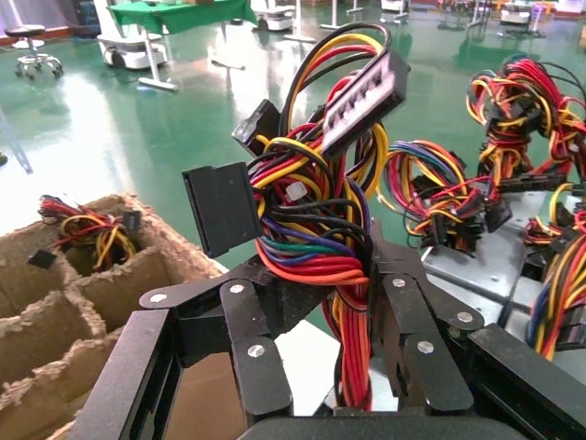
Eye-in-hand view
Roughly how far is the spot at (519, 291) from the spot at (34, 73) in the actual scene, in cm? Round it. Around 493 cm.
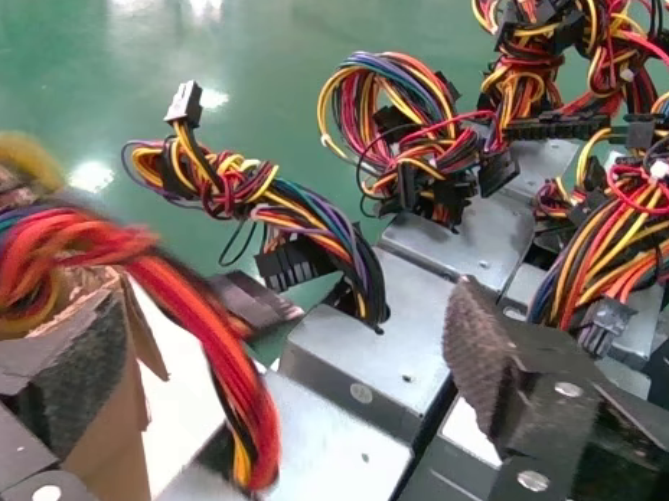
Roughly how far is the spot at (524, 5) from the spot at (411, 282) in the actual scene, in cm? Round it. Around 18 cm.
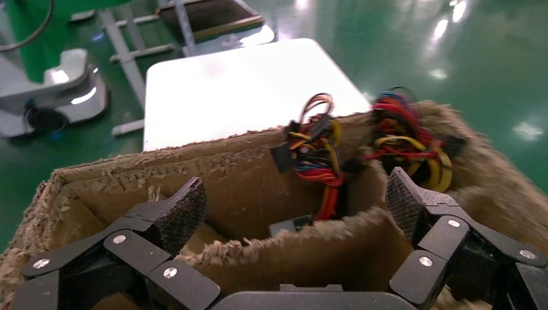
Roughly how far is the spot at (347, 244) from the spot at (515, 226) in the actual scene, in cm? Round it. Around 13 cm.
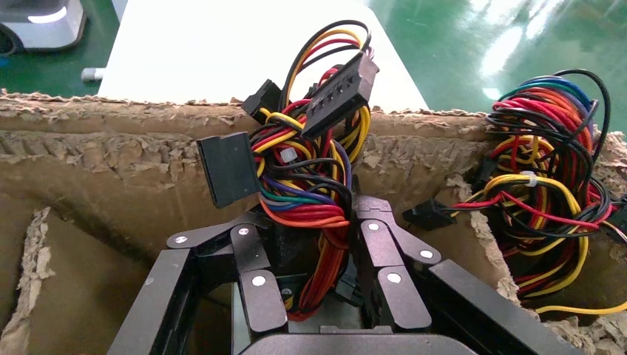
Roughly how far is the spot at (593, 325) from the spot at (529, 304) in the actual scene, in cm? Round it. Around 5 cm.
